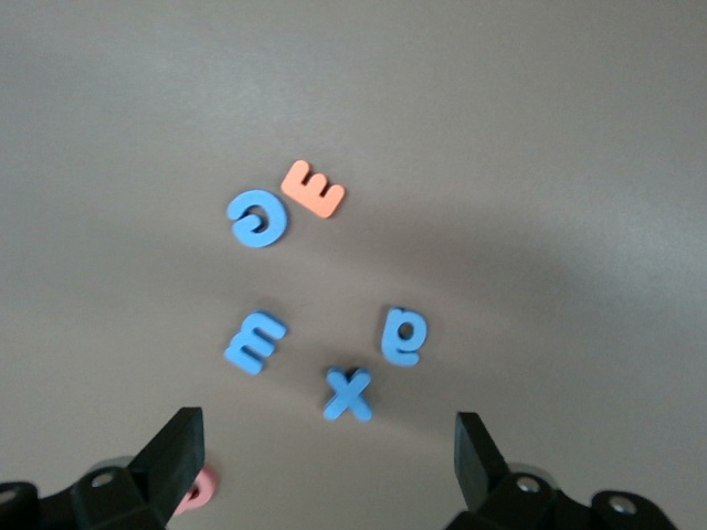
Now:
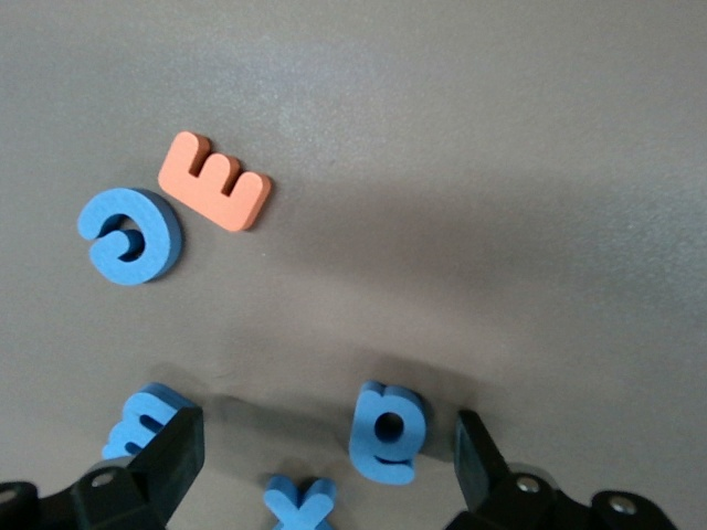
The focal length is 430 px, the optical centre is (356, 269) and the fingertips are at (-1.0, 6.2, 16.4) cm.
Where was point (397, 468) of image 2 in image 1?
[409, 355]
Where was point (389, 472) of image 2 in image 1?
[404, 357]
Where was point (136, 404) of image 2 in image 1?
[251, 321]
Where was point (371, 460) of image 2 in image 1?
[394, 351]
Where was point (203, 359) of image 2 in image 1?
[293, 294]
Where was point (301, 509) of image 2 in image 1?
[349, 384]
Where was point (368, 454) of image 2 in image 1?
[392, 347]
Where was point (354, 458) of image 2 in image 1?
[384, 350]
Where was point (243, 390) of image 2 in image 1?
[316, 312]
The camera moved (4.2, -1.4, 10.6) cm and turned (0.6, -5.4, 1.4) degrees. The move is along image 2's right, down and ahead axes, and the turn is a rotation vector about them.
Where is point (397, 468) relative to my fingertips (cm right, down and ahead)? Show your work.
Same point in image 1: (409, 355)
Lens distortion: small
With the camera's turn undone = (409, 355) rotated by (-0.6, 5.4, -1.4) degrees = (453, 359)
Shift in y = 359 - 468 = -109 px
Pixels from centre = 359 - 269 = 90 px
Depth = (focal length * move down - pixels from centre * move ahead) / shift = (430 * (-1.4) - 90 * 10.6) / (-109) = (-602 - 954) / (-109) = -1556 / (-109) = 14.3 cm
Right of the camera = (x - centre x) * depth / focal length = (397 - 356) * 14.3 / 430 = 1.4 cm
Down from the camera = (y - centre y) * depth / focal length = (468 - 269) * 14.3 / 430 = 6.6 cm
From the fingertips = (right, down, depth) - fingertips = (1.4, 6.6, 14.3) - (-1.0, 6.2, 16.4) = (2.4, 0.4, -2.1) cm
Is that point where the fingertips would close? maybe
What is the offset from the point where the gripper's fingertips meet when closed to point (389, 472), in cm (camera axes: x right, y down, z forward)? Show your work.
Same point in image 1: (404, 357)
Lens distortion: small
With the camera's turn undone = (404, 357) rotated by (-0.6, 5.4, -1.4) degrees = (448, 361)
Shift in y = 361 - 472 = -111 px
Pixels from centre = 361 - 269 = 92 px
Depth = (focal length * move down - pixels from centre * move ahead) / shift = (430 * (-1.4) - 92 * 10.6) / (-111) = (-602 - 975.2) / (-111) = -1577.2 / (-111) = 14.2 cm
Right of the camera = (x - centre x) * depth / focal length = (389 - 356) * 14.2 / 430 = 1.1 cm
Down from the camera = (y - centre y) * depth / focal length = (472 - 269) * 14.2 / 430 = 6.7 cm
From the fingertips = (right, down, depth) - fingertips = (1.1, 6.7, 14.2) - (-1.0, 6.2, 16.4) = (2.1, 0.5, -2.2) cm
Is that point where the fingertips would close? maybe
